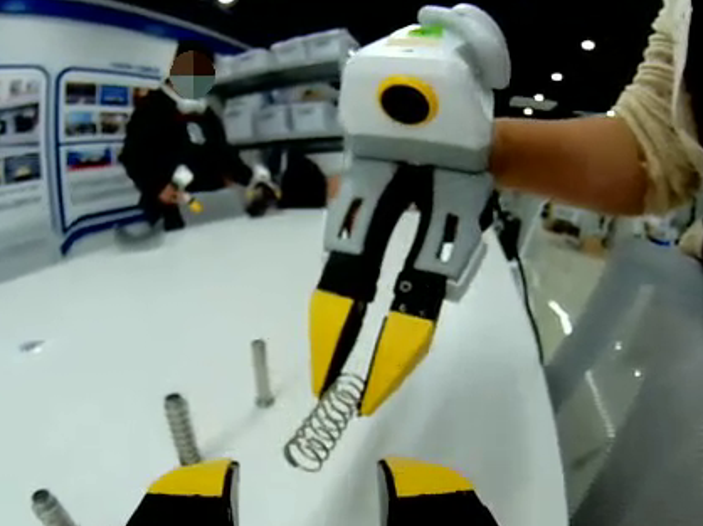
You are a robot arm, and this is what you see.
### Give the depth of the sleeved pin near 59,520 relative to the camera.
0.089 m

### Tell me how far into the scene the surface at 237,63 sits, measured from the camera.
2.525 m

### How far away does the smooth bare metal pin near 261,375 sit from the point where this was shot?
0.263 m

